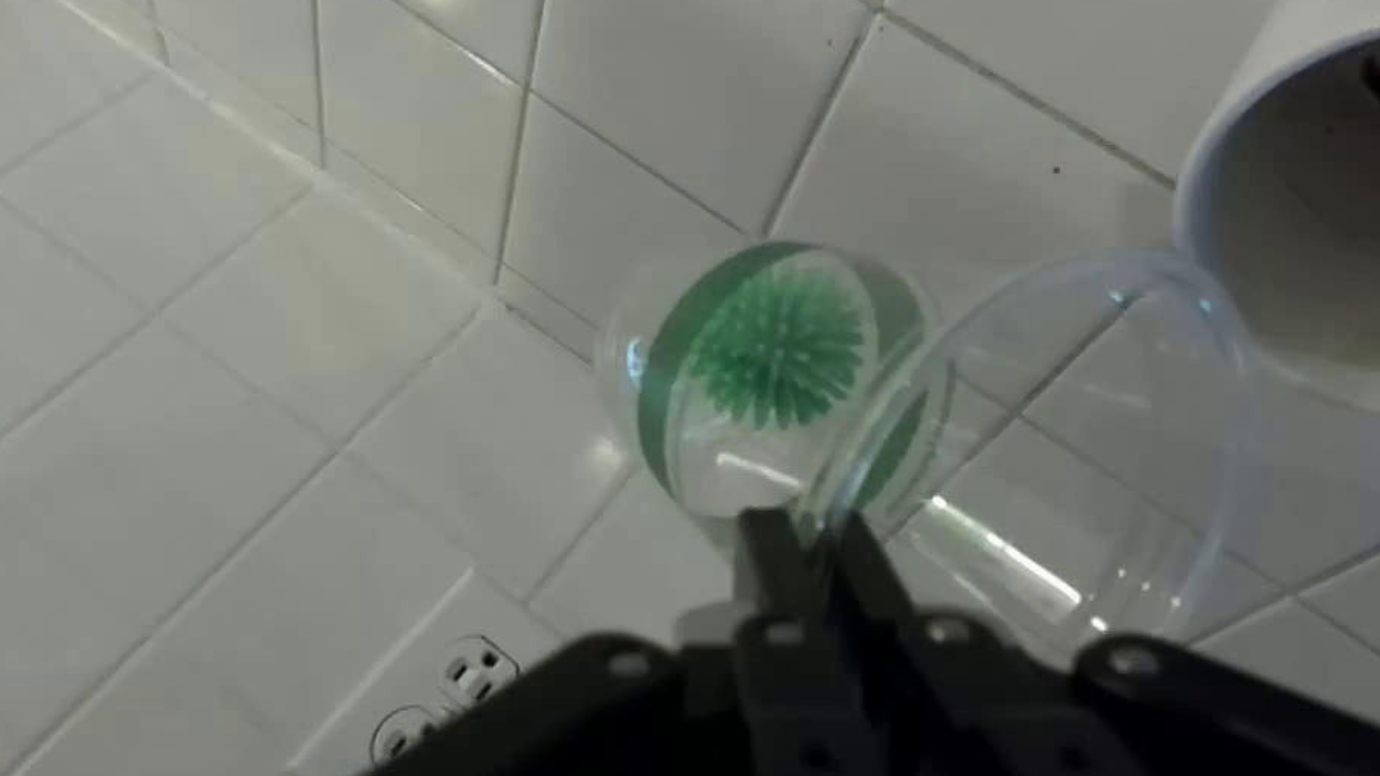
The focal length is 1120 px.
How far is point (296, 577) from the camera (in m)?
0.485
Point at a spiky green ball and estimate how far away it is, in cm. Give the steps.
Location: (776, 352)
Endpoints: (710, 401), (851, 300)
Apparent size = √((851 − 710)² + (401 − 300)²) = 173 px
Actual size ≈ 3.0 cm
Depth = focal length × actual size / apparent size = 1120 × 3.0 / 173 = 19.4 cm
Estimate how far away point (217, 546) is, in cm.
48.6
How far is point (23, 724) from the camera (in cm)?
43.8
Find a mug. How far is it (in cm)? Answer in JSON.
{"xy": [1377, 177], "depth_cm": 25.2}
